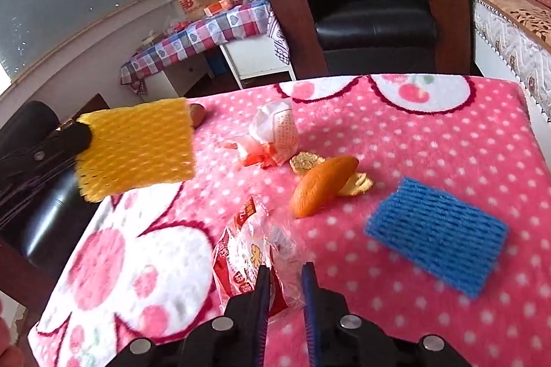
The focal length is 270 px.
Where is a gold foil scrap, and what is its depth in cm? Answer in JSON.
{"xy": [305, 162], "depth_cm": 22.3}
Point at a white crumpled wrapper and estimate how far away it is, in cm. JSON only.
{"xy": [276, 131], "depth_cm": 22.2}
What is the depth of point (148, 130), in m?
0.139
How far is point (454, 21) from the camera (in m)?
0.773
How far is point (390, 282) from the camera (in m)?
0.151
